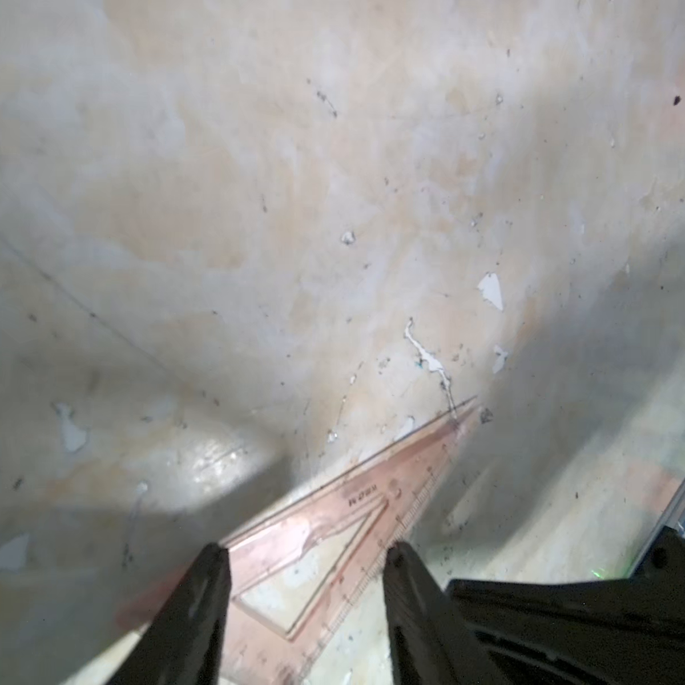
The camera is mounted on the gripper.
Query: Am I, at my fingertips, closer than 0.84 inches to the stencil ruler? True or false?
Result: False
